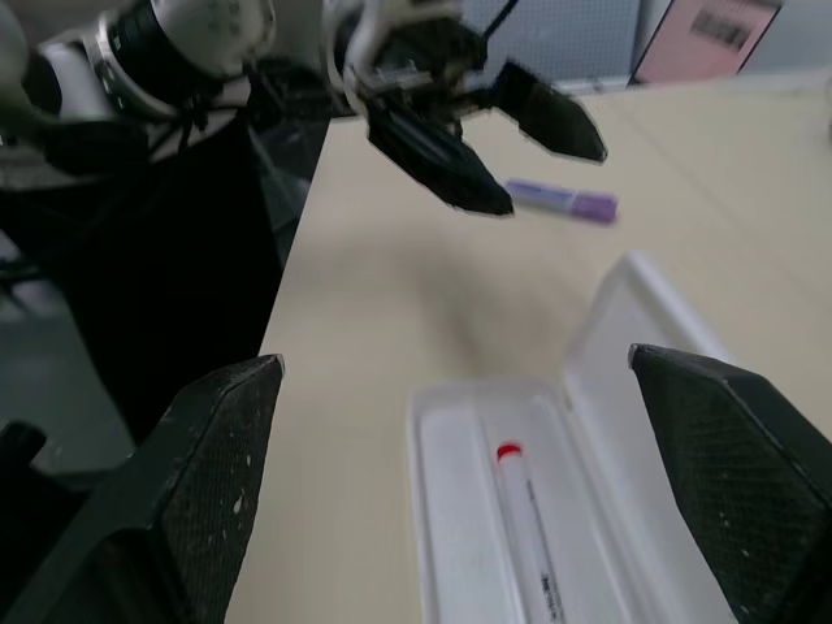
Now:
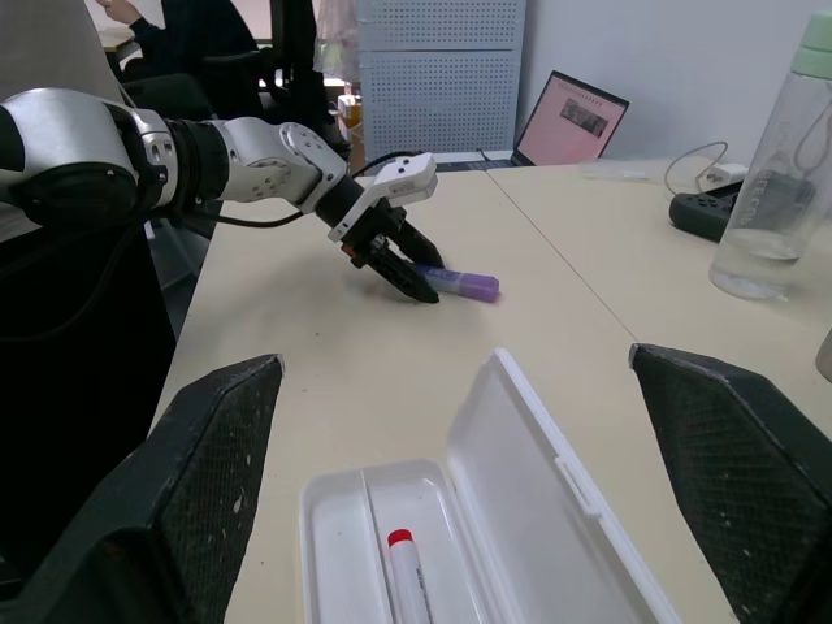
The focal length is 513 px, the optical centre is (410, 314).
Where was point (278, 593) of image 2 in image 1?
[388, 493]
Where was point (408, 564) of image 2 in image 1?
[518, 477]
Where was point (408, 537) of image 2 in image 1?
[518, 451]
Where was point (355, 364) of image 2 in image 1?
[462, 285]
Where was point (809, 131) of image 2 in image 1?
out of view
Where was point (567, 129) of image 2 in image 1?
[699, 42]
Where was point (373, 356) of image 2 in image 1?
[481, 278]
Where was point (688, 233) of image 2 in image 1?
out of view
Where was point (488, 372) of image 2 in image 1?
[613, 281]
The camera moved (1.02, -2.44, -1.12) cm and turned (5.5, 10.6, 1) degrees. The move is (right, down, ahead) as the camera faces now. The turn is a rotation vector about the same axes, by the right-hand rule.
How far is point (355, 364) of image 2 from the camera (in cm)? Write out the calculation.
In image 1: (462, 285)
Lens distortion: small
With the camera's turn undone = (462, 285) rotated by (-5.5, -10.6, -1) degrees = (367, 334)
Shift in y = 334 - 364 = -30 px
Pixels from centre = 334 - 314 = 20 px
Depth = (focal length * move down - pixels from centre * move ahead) / shift = (513 * (-2.44) - 20 * (-1.12)) / (-30) = (-1251.72 - (-22.4)) / (-30) = -1229.32 / (-30) = 41.0 cm
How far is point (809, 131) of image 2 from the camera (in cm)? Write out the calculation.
In image 1: out of view, so can't triangulate
Estimated depth ≈ 42.3 cm
